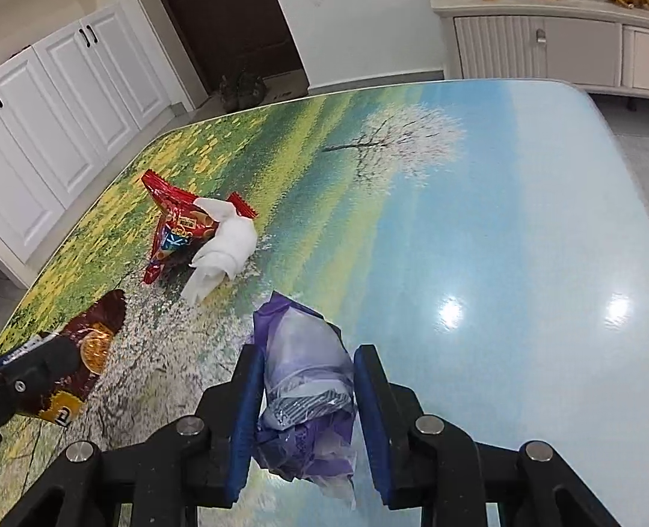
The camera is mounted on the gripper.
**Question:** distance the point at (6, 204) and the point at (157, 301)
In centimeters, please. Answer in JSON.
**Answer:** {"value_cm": 162.8}

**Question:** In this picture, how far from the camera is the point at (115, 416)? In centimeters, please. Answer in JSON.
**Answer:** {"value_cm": 18.8}

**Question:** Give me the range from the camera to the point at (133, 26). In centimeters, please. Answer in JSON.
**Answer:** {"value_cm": 172.8}

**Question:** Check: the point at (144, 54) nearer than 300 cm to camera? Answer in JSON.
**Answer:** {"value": true}

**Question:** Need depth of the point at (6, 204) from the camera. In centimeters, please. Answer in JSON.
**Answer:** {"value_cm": 118.5}

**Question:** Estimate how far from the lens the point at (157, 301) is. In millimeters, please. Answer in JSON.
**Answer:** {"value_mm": 249}

